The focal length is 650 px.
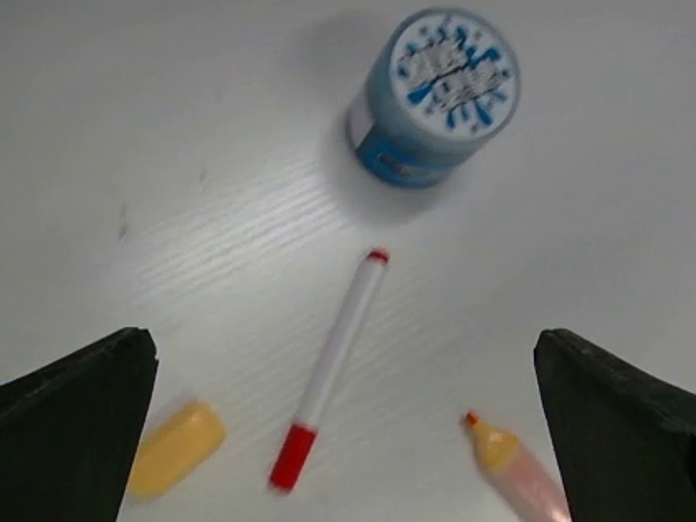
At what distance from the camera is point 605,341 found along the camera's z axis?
0.350 m

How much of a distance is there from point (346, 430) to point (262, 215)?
112 mm

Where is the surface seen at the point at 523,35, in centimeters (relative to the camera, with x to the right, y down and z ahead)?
(10.2, -13.1, 37.4)

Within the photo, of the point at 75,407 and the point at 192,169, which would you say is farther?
the point at 192,169

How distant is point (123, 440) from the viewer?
0.135 meters

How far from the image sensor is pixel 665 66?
1.295 ft

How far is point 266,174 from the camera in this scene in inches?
12.73

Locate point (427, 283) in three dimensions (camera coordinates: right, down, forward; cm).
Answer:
(4.1, 1.2, 33.2)

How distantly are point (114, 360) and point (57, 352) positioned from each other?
177 millimetres

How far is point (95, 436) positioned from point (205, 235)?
0.642 ft

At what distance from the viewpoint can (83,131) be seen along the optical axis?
307 millimetres

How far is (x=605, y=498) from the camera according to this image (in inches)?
4.20

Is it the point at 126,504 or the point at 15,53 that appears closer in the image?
the point at 126,504

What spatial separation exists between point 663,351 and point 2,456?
0.350 m

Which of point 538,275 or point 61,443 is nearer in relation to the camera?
point 61,443

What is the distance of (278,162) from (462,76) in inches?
3.95

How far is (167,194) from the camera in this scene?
1.018 feet

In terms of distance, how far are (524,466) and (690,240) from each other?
0.565 feet

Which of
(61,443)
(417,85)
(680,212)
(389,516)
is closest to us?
(61,443)

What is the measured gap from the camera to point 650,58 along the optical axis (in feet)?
1.290

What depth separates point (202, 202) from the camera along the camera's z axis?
313mm

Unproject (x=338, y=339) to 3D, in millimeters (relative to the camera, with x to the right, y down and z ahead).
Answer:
(-5, 38, 312)

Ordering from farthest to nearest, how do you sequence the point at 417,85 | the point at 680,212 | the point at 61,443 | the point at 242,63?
the point at 680,212 > the point at 242,63 > the point at 417,85 > the point at 61,443
